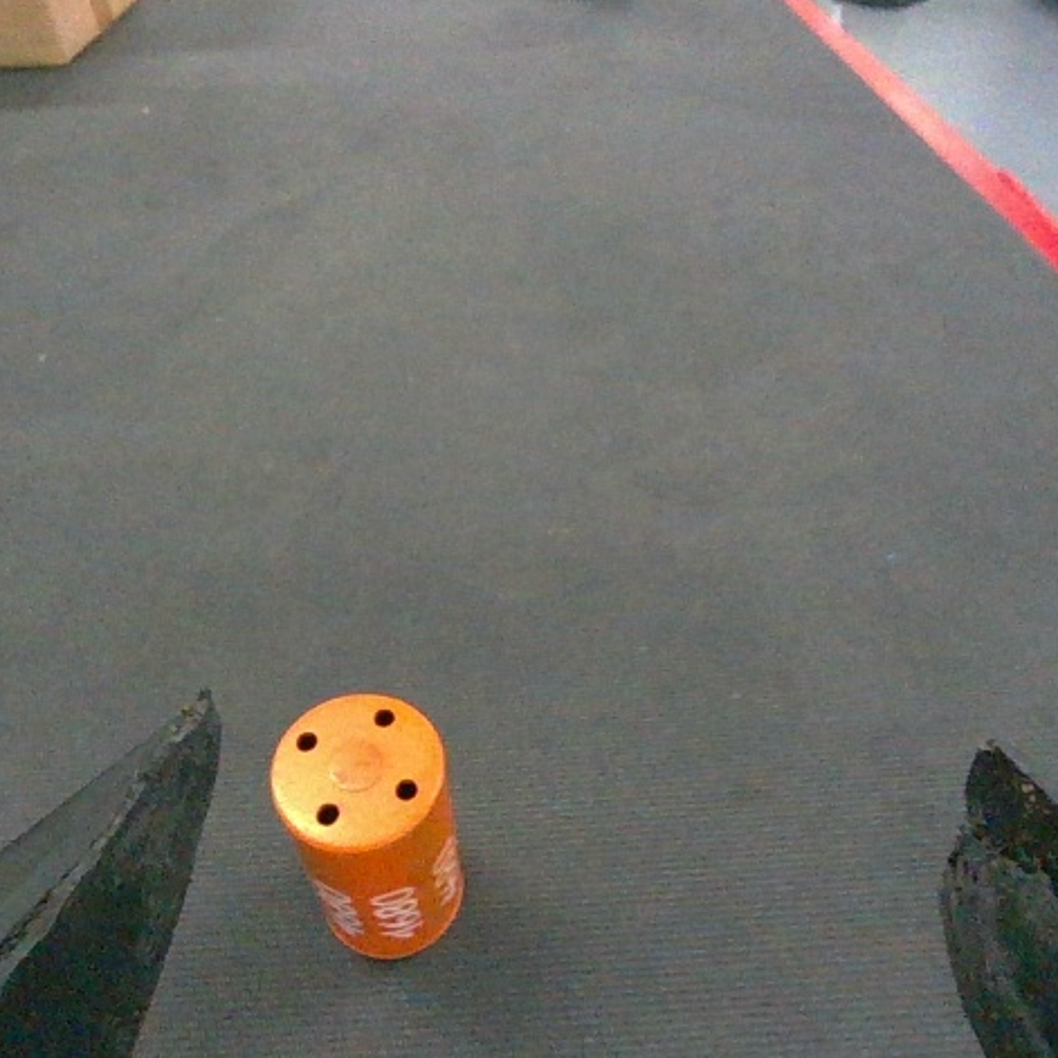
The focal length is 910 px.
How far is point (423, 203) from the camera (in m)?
0.66
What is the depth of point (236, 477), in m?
0.44
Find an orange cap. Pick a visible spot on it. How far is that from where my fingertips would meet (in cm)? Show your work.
Where the fingertips would meet: pixel (554, 744), depth ≈ 10.1 cm
Orange cap: pixel (360, 764), depth ≈ 23.1 cm
Forward = object depth − fingertip depth = 23.1 − 10.1 = 13.0 cm
Right of the fingertips ≈ -3.8 cm
Down from the fingertips ≈ 3.5 cm
Distance = √(forward² + right² + down²) = √(13.0² + (-3.8)² + 3.5²) = 14.0 cm
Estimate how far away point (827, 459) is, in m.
0.43
